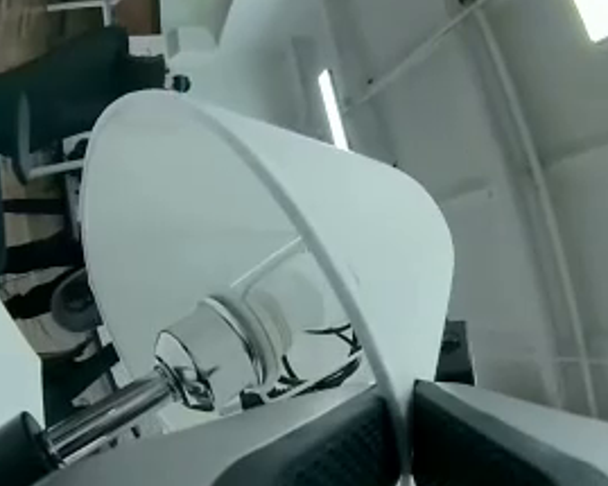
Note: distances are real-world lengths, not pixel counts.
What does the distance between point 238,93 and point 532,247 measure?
155.48 inches

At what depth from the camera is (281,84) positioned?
4595 millimetres

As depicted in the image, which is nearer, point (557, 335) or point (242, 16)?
point (557, 335)

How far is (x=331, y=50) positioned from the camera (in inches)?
152.41

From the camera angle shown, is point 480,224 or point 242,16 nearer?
point 480,224

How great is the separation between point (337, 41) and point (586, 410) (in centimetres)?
463.7

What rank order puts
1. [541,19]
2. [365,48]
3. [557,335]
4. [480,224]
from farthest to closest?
[365,48] → [480,224] → [557,335] → [541,19]

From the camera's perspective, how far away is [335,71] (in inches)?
150.52

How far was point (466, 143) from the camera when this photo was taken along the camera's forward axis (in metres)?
2.696

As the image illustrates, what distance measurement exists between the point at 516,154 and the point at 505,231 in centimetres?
67.7

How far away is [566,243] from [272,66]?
4.315 metres

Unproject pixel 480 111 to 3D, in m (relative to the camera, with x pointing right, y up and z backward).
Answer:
(1.375, 1.060, -2.358)

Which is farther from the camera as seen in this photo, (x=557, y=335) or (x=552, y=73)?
(x=557, y=335)

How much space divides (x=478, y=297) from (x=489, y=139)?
1.541 metres

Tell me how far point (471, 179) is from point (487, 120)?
602mm

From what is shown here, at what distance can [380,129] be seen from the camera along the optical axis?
367.8 centimetres

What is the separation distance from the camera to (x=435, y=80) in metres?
2.823

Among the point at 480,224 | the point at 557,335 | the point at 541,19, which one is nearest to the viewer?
the point at 541,19

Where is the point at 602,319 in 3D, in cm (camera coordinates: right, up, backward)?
(224.9, -67.0, -198.6)

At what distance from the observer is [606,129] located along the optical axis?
5.460 feet

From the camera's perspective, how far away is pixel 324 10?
12.167ft

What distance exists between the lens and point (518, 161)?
2.275 m

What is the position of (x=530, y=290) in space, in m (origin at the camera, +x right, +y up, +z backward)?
(1.733, -0.412, -2.283)
